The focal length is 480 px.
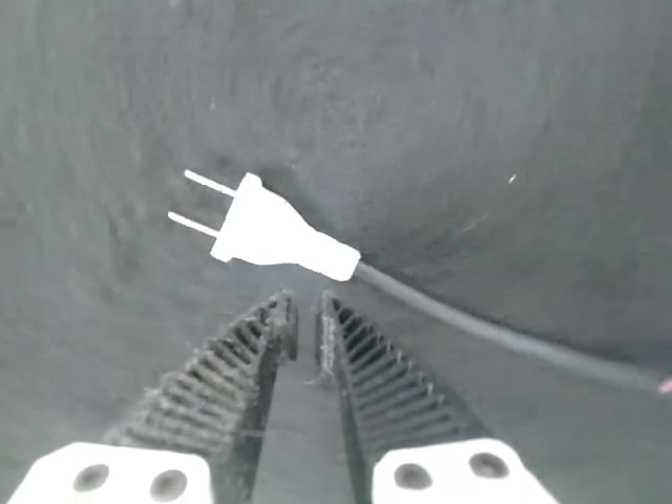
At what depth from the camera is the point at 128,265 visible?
148 millimetres

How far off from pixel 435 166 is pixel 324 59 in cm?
4.2

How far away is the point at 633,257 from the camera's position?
0.451 ft

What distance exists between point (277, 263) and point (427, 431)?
0.07 meters

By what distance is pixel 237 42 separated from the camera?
12.9 centimetres

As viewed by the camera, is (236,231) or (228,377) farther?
(236,231)

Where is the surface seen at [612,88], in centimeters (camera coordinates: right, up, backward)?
(7.5, 4.1, -12.6)

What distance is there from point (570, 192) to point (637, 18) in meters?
0.05

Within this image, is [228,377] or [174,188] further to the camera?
[174,188]

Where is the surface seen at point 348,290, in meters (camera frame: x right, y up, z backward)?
(0.006, -0.014, -0.145)

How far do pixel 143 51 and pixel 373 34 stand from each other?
6.3 cm

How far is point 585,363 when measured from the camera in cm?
14.7

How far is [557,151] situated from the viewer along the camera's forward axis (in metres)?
0.13

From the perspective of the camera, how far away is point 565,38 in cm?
12.4

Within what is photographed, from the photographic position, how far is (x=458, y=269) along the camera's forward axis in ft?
0.46

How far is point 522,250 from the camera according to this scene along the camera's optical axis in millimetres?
139

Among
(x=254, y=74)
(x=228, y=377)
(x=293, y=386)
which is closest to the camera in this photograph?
(x=228, y=377)

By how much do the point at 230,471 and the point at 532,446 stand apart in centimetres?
11.4

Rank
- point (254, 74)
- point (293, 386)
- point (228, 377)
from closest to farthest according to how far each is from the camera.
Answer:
1. point (228, 377)
2. point (254, 74)
3. point (293, 386)

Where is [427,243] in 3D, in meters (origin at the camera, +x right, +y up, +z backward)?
(0.029, 0.001, -0.140)

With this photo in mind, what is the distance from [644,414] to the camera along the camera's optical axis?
150 mm

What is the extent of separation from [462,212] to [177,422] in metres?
0.09
